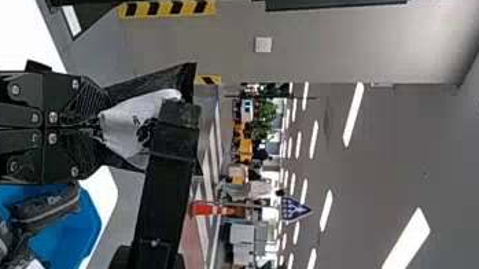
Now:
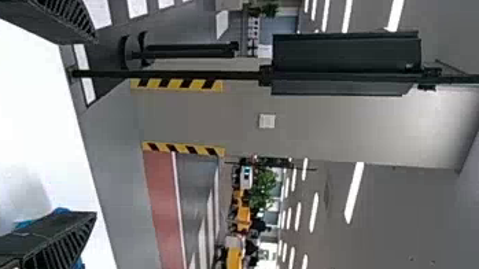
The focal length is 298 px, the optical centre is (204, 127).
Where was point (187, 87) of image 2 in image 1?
[178, 12]
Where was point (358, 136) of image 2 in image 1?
[359, 54]
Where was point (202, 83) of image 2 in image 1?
[193, 6]
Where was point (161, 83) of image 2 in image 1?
[150, 9]
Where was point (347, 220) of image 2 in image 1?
[346, 143]
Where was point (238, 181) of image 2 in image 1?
[239, 115]
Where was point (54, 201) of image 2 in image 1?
hidden
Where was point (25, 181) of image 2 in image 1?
out of view
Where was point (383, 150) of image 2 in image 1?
[384, 67]
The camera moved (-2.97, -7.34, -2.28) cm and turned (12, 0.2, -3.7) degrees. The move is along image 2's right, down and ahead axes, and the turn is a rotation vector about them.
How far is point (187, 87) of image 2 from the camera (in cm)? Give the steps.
Match in image 1: (178, 12)
Lens distortion: small
With the camera's turn undone = (178, 12) rotated by (-12, -0.2, 3.7) degrees = (184, 78)
Shift in y = 78 - 87 = -9 px, too small to triangulate
Estimated depth: about 246.1 cm
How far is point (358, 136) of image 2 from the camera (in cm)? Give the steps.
Match in image 1: (359, 54)
Lens distortion: small
With the camera's turn undone = (359, 54) rotated by (-12, -0.2, 3.7) degrees = (356, 128)
Shift in y = 128 - 136 = -8 px, too small to triangulate
Estimated depth: about 235.8 cm
